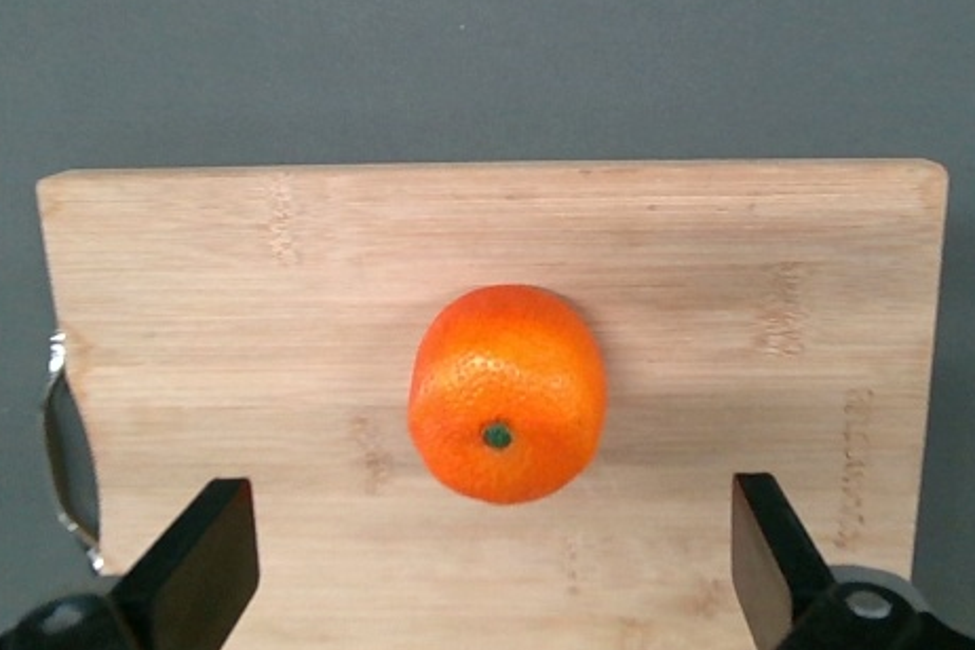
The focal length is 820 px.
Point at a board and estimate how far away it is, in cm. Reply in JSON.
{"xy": [243, 311], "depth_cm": 30.6}
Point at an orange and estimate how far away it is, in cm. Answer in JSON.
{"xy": [507, 410], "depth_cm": 25.0}
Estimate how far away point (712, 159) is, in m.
0.30
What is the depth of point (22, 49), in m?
0.30
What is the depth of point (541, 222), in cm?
29.5
